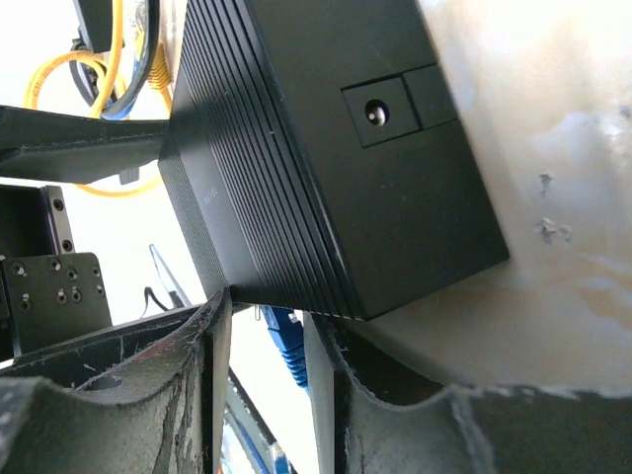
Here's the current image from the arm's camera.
Question: The spot at pixel 362,169 closer than the spot at pixel 266,292? Yes or no?
Answer: yes

Question: Which is at less depth: the spot at pixel 215,132 or the spot at pixel 188,166?
Answer: the spot at pixel 215,132

Question: Could you figure out which of the spot at pixel 196,195 and the spot at pixel 2,232 is farther away?
Answer: the spot at pixel 2,232

Question: Let me know the depth of the spot at pixel 312,450. A rough figure will do. Write numbers in words.
Answer: twenty-three centimetres

